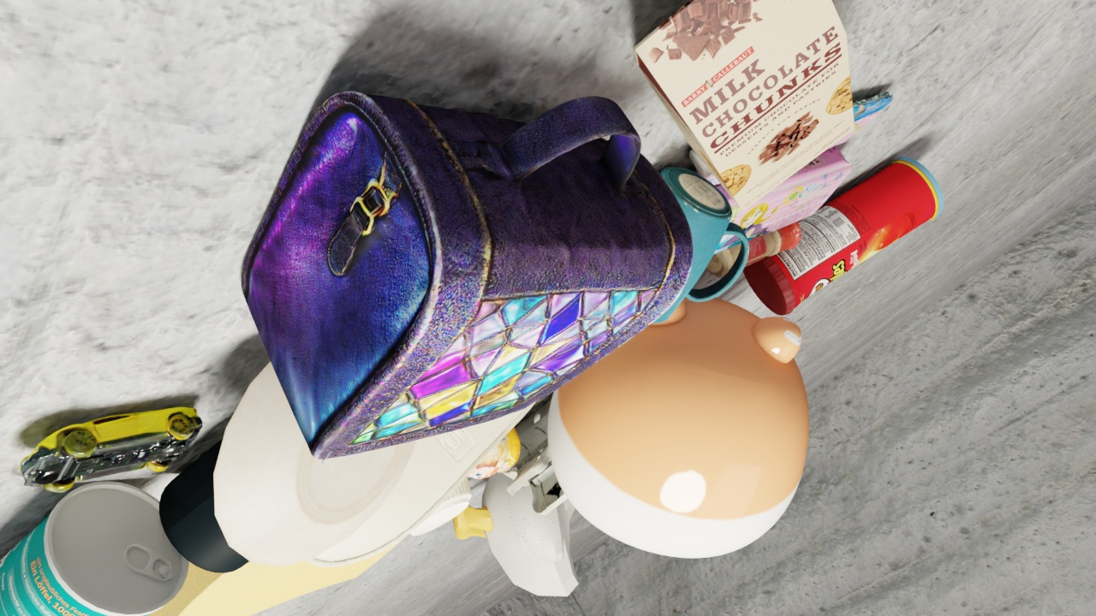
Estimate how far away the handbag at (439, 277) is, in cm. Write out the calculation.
Edge pixels: (242, 266), (692, 263)
True span: about 24.6 cm
Apparent span = sqrt((692 - 242)^2 + (266 - 263)^2) = 450 px
Focal length: about 790 px
Distance = focal length * true span / apparent span = 790 * 24.6 / 450 = 43.2 cm
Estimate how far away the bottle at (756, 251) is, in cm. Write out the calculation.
Edge pixels: (706, 270), (801, 231)
True span: about 10.5 cm
Apparent span = sqrt((801 - 706)^2 + (270 - 231)^2) = 103 px
Distance = focal length * true span / apparent span = 790 * 10.5 / 103 = 80.5 cm
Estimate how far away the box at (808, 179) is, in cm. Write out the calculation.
Edge pixels: (690, 159), (892, 98)
True span: about 19.0 cm
Apparent span = sqrt((892 - 690)^2 + (159 - 98)^2) = 211 px
Distance = focal length * true span / apparent span = 790 * 19.0 / 211 = 71.1 cm
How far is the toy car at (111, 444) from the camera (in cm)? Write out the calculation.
Edge pixels: (20, 466), (200, 429)
True span: about 11.4 cm
Apparent span = sqrt((200 - 20)^2 + (466 - 429)^2) = 184 px
Distance = focal length * true span / apparent span = 790 * 11.4 / 184 = 48.9 cm
